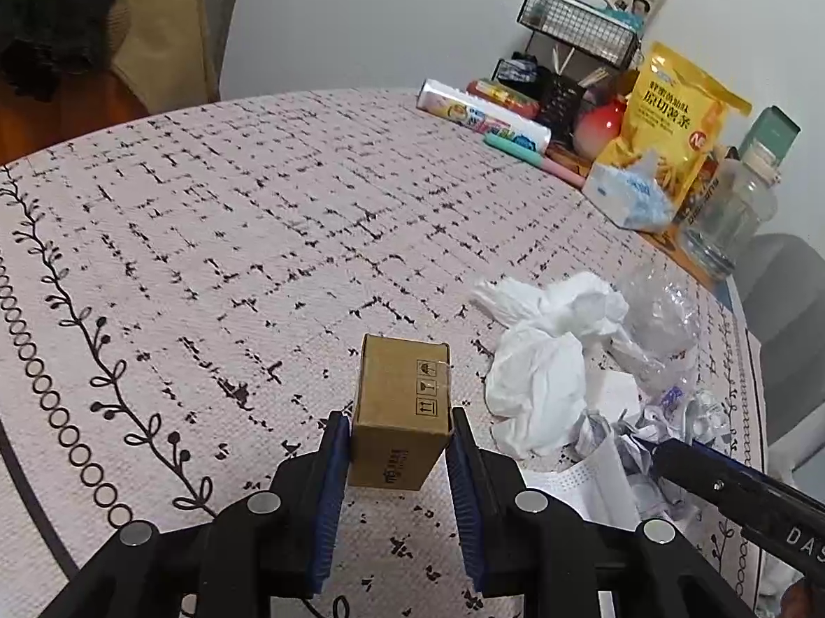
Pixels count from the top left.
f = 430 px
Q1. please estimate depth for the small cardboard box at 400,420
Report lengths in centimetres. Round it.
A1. 11 centimeters

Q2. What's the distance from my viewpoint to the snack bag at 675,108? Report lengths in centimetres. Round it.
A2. 56 centimeters

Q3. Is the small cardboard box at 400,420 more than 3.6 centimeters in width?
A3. nope

